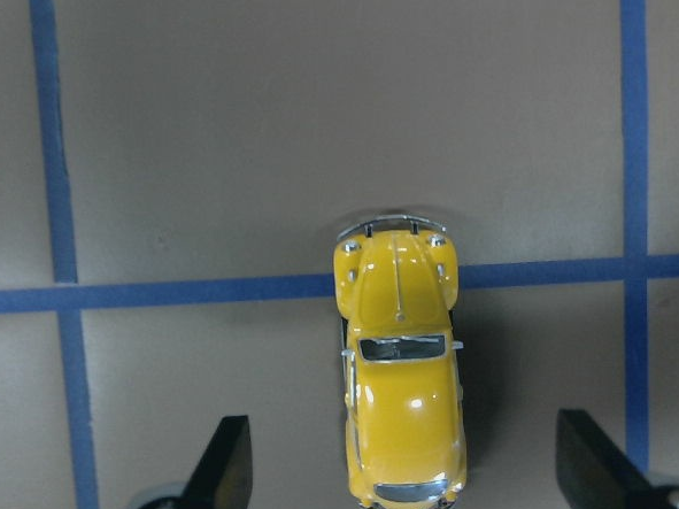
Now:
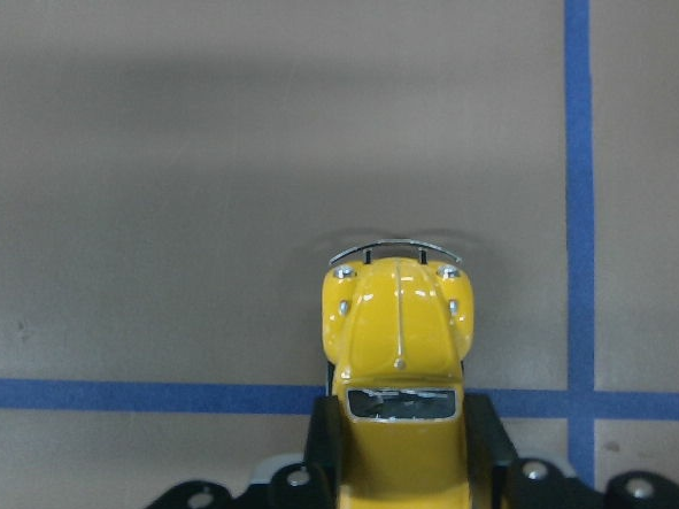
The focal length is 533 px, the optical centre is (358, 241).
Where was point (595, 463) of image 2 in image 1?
[648, 317]
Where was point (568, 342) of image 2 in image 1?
[624, 216]
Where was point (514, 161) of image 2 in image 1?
[572, 55]
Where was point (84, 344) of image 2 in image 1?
[213, 249]
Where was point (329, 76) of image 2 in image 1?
out of view
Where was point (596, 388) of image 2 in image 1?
[650, 253]
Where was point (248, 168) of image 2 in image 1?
[331, 85]
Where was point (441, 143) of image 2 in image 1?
[504, 44]
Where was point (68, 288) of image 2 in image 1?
[193, 205]
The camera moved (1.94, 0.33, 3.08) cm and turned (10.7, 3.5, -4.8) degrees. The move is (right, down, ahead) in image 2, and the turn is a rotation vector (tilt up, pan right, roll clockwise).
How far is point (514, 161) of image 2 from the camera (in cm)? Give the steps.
Same point in image 1: (572, 55)
Lens distortion: small
With the camera's turn undone = (572, 55) rotated by (-10.7, -3.5, 4.8) degrees = (537, 179)
Parallax in x = 537 − 514 = 23 px
Pixels from centre = 537 − 358 = 179 px
Depth = (focal length × move right − pixels from centre × move ahead) / parallax = (533 × 1.94 − 179 × 3.08) / 23 = (1034.02 − 551.32) / 23 = 482.7 / 23 = 21.0 cm
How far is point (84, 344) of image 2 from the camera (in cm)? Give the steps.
Same point in image 1: (213, 249)
Lens distortion: small
With the camera's turn undone = (213, 249) rotated by (-10.7, -3.5, 4.8) degrees = (170, 337)
Parallax in x = 170 − 84 = 86 px
Pixels from centre = 170 − 358 = -188 px
Depth = (focal length × move right − pixels from centre × move ahead) / parallax = (533 × 1.94 − (-188) × 3.08) / 86 = (1034.02 − (-579.04)) / 86 = 1613.06 / 86 = 18.8 cm
